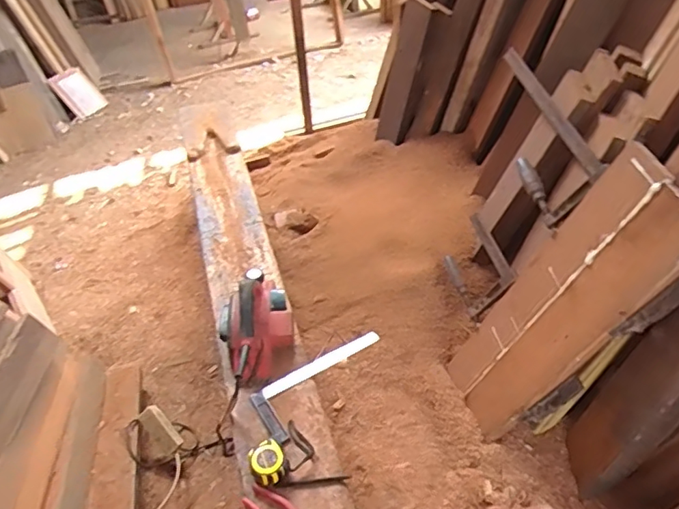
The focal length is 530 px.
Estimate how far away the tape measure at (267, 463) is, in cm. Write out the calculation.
Opposite edges: (267, 438), (267, 487)
True size ≈ 8.5 cm
Size in the image = 487 − 438 = 49 px
Depth = focal length × true size ÷ size in the image = 530 × 8.5 ÷ 49 = 91.9 cm
